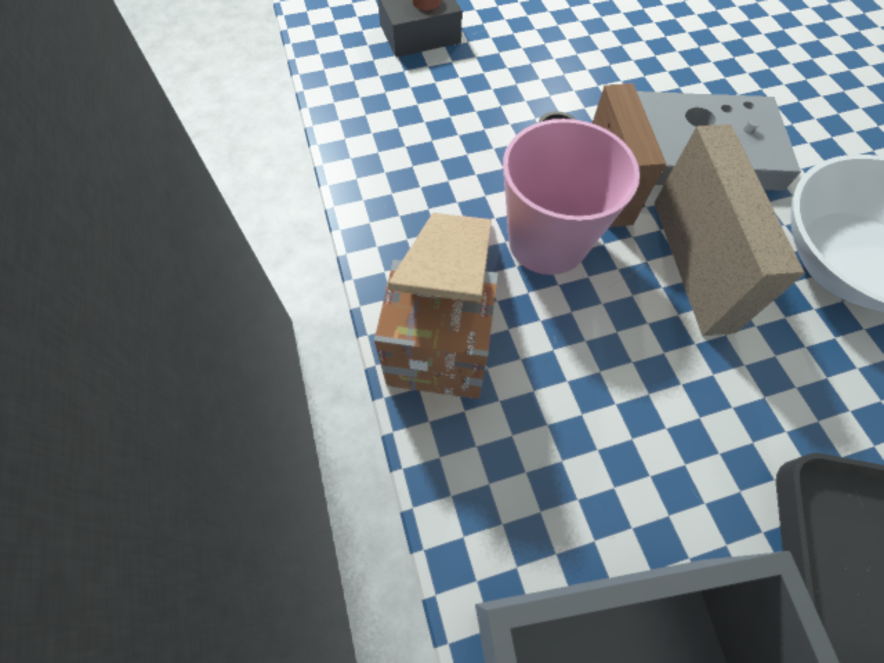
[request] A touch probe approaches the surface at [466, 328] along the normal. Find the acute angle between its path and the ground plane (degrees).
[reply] 90
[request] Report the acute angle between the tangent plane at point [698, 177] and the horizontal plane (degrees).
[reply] 90
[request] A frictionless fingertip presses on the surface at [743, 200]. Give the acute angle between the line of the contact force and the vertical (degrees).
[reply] 0
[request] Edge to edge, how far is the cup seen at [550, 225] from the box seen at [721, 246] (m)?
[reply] 0.050
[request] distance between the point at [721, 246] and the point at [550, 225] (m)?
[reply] 0.112
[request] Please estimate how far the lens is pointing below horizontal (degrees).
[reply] 63
